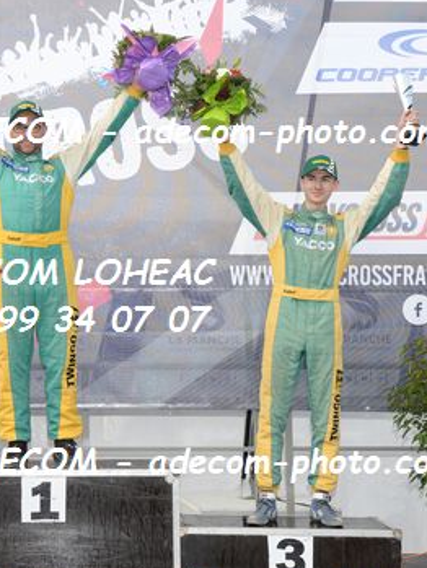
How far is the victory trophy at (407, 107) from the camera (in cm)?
475.0
